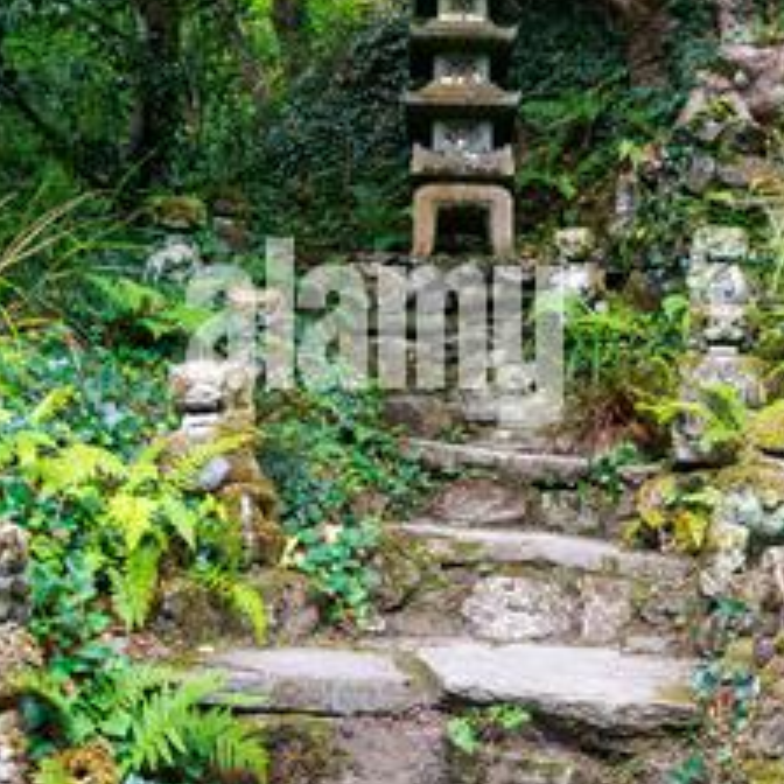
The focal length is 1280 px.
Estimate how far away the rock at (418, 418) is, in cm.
570.3
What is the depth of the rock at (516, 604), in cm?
435.5
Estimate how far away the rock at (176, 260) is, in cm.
620.9
